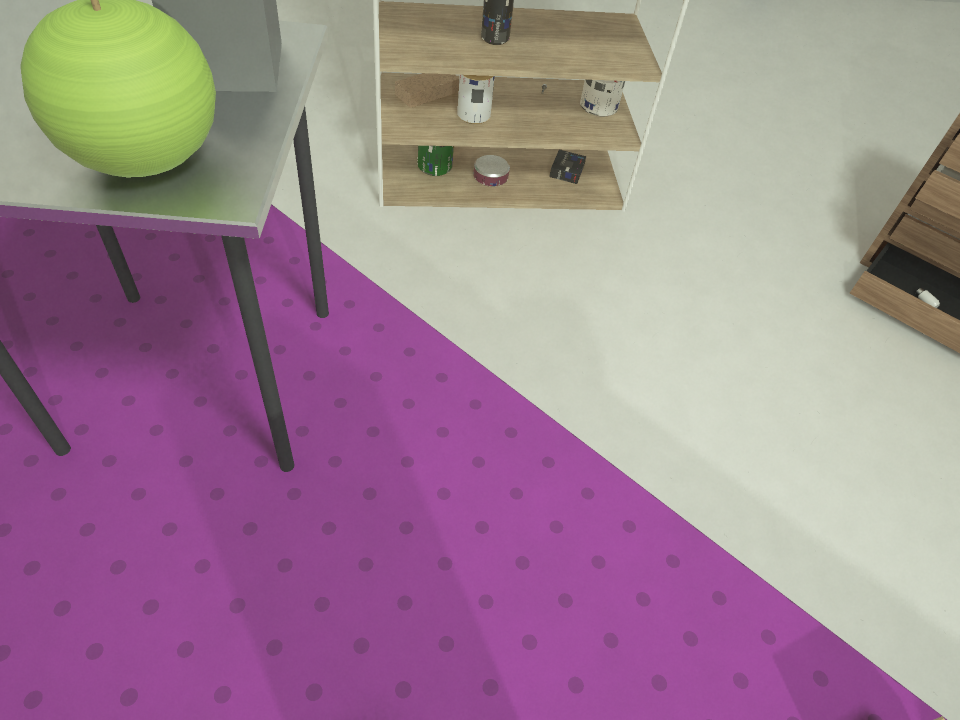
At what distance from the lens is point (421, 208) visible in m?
1.663

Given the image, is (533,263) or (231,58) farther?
(533,263)

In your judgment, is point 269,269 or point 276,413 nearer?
point 276,413

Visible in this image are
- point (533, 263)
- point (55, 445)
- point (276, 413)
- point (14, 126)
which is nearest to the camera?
point (14, 126)

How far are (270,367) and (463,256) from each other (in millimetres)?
1226

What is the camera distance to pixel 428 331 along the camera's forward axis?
1.735 ft

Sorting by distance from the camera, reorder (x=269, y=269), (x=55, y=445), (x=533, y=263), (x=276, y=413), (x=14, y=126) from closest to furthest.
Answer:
(x=14, y=126) < (x=276, y=413) < (x=55, y=445) < (x=269, y=269) < (x=533, y=263)

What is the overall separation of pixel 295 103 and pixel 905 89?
244.0cm

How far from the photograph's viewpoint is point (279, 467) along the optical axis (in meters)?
0.448

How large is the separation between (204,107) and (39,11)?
171 mm

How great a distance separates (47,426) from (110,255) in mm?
129

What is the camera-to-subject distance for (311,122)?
184.0 centimetres

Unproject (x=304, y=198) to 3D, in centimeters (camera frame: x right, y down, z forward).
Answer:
(-10.8, -9.9, 44.4)

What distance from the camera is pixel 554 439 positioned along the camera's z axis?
1.569 ft

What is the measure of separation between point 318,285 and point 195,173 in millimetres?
209

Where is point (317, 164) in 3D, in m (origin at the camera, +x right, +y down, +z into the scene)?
(-0.390, -0.470, 1.733)

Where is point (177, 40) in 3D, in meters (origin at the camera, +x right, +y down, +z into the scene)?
(-0.109, -0.115, 0.260)

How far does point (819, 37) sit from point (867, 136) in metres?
0.570

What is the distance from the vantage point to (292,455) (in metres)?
0.454

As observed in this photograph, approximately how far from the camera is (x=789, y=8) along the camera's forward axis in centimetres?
250.3

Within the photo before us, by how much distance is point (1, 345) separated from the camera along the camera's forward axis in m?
0.367

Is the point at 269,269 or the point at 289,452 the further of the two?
the point at 269,269

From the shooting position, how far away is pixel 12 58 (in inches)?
13.22
